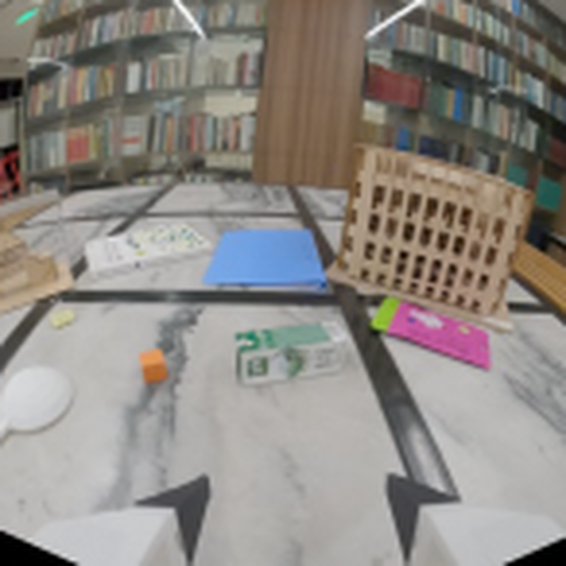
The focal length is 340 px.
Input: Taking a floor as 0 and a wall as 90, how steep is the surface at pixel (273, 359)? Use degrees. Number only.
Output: 88
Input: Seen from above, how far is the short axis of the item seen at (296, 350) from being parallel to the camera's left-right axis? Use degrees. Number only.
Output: 72
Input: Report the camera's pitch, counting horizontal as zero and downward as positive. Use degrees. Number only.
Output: 26
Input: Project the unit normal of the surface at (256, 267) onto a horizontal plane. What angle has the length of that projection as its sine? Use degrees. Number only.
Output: 3
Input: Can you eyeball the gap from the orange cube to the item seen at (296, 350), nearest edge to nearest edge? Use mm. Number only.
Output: 88
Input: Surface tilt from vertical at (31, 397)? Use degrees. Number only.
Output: 84
